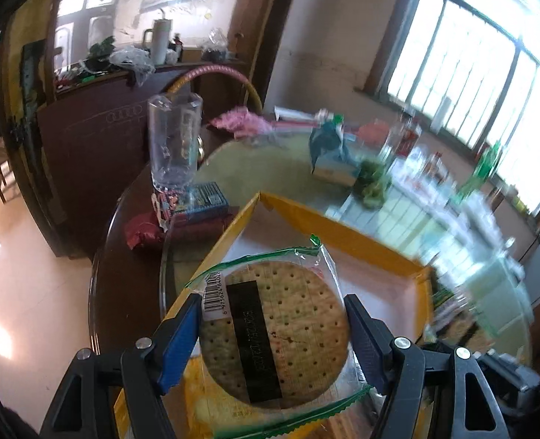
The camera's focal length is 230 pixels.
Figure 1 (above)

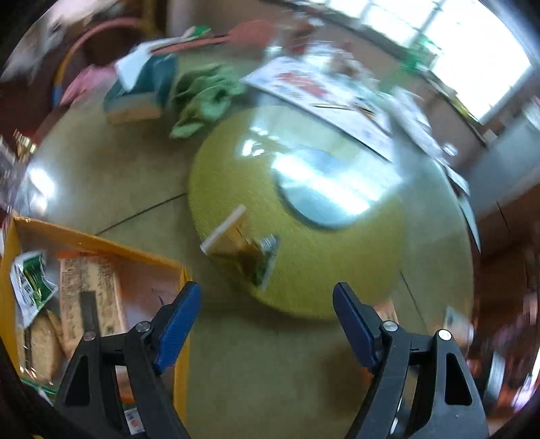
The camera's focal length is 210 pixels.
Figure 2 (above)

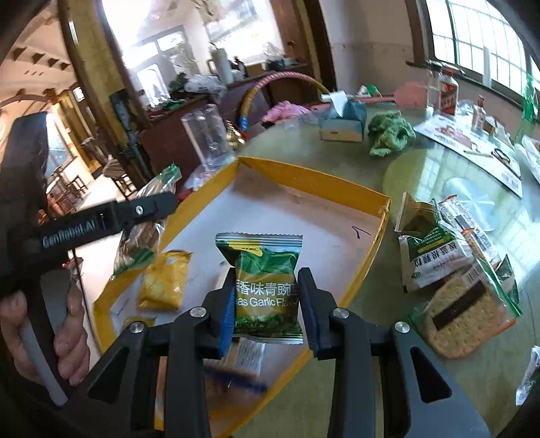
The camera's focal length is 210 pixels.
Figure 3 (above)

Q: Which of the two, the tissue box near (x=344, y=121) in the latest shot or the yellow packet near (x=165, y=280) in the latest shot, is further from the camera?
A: The tissue box.
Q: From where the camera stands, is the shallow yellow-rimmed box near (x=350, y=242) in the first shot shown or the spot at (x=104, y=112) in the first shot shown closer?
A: The shallow yellow-rimmed box near (x=350, y=242) in the first shot shown.
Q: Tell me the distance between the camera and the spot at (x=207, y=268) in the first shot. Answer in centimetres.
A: About 18.8 cm.
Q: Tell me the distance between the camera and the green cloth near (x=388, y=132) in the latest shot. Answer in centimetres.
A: About 30.7 cm.
